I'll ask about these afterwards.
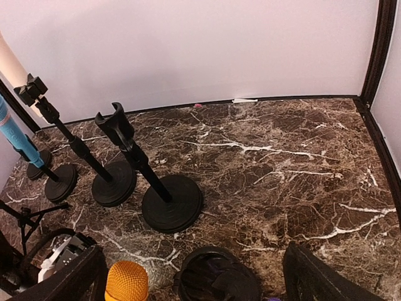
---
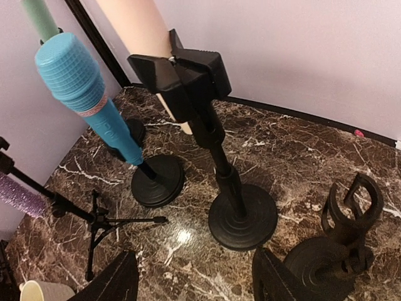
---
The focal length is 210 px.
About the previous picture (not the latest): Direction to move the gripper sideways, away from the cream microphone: right.
